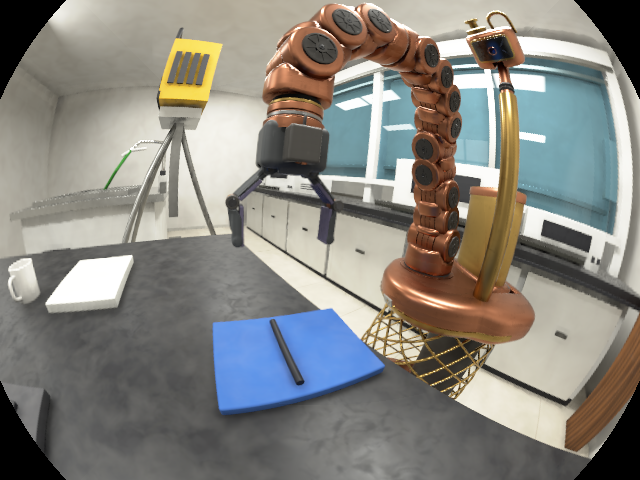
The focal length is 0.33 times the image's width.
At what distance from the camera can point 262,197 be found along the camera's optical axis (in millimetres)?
3485

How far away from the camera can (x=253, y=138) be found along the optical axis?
414.1 cm

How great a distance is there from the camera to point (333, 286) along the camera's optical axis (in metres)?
2.222

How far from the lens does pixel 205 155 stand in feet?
11.879

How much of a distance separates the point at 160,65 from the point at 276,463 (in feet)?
14.041

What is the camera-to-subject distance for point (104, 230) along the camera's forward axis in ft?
3.861

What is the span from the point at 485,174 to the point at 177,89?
1.992m

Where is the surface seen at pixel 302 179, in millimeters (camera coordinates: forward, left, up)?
(2816, 241, 834)

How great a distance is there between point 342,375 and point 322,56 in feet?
1.270

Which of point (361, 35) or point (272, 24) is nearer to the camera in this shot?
point (361, 35)

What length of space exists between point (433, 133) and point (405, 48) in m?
0.249

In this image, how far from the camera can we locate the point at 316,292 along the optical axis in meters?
2.060

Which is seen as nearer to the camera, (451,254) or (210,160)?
(451,254)

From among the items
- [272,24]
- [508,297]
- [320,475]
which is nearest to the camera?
[320,475]

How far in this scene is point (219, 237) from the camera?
872mm

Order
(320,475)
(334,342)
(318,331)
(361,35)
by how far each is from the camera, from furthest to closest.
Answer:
(318,331)
(334,342)
(361,35)
(320,475)

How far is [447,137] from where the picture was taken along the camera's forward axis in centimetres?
38.6

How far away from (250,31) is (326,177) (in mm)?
2321

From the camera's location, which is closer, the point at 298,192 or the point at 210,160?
the point at 298,192

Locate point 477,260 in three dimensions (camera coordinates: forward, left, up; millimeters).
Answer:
(534, -498, -65)

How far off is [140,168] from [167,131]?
0.888 m

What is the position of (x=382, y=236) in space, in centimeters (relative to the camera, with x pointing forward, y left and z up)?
(166.7, -51.0, 2.9)

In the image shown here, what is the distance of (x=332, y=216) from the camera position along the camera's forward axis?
0.817 ft
